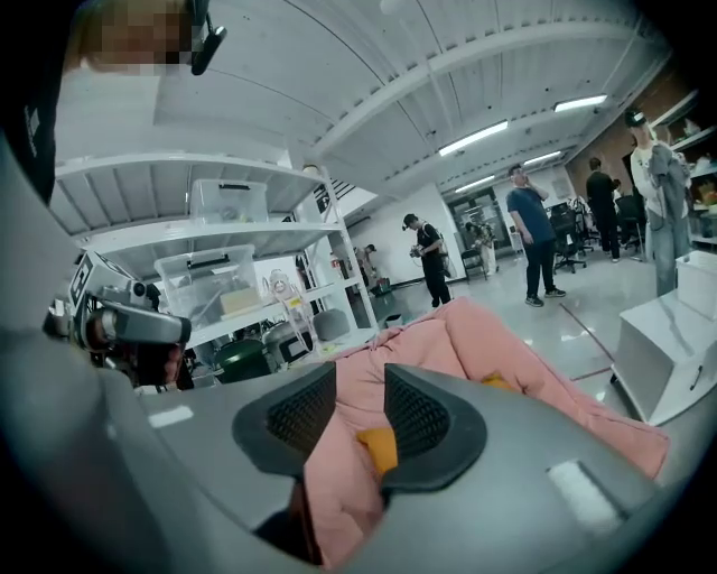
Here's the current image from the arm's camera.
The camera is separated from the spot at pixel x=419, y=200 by 4.23 meters.
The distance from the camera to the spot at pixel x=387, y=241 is 4.96 meters.
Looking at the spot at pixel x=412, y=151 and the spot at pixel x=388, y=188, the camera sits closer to the spot at pixel x=412, y=151.
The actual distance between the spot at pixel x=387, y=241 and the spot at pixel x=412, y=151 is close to 2.66 meters.
